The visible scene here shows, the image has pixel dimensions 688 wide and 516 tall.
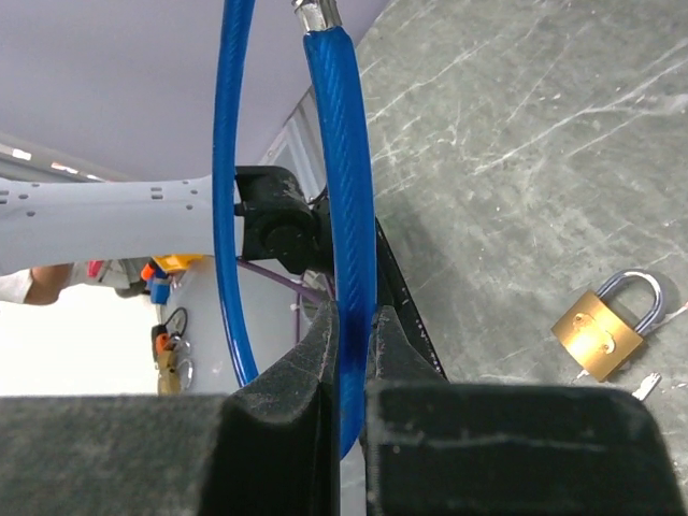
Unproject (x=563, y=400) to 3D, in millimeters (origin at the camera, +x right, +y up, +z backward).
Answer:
(16, -10, -32)

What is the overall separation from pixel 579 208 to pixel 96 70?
0.585m

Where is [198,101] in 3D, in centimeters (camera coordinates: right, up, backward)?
(-20.1, 21.7, -66.3)

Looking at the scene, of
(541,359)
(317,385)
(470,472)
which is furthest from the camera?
(541,359)

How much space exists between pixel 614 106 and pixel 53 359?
267.8 cm

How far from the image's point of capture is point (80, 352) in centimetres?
219.9

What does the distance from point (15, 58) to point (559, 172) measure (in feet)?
2.035

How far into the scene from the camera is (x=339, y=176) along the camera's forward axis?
126 millimetres

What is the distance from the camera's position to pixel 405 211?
47.9 cm

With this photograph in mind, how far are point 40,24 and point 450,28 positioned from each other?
46.1 cm

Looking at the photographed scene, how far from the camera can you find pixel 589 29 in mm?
357

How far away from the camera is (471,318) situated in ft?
1.271

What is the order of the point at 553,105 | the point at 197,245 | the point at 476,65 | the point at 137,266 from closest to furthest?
the point at 553,105 < the point at 197,245 < the point at 476,65 < the point at 137,266

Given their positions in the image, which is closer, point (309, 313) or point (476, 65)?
point (476, 65)

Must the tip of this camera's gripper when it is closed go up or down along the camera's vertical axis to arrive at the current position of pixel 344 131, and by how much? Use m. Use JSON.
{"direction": "up", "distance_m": 0.051}

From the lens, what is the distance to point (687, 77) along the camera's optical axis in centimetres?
29.2

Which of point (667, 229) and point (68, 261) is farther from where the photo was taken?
point (68, 261)

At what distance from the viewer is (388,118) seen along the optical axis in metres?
0.535

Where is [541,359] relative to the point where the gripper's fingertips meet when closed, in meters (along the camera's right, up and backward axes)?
(0.138, -0.057, -0.182)

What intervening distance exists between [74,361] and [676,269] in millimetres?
2482

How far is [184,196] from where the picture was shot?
15.76 inches

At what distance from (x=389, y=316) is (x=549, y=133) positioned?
1.007 ft

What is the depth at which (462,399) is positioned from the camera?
33 mm

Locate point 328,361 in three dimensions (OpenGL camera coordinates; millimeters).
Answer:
(-3, -21, -96)

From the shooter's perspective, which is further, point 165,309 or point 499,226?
point 165,309

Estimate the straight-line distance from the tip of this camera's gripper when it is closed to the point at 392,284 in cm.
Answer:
32.1

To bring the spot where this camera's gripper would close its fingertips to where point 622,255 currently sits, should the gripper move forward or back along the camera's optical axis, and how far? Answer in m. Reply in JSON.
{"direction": "forward", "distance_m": 0.152}
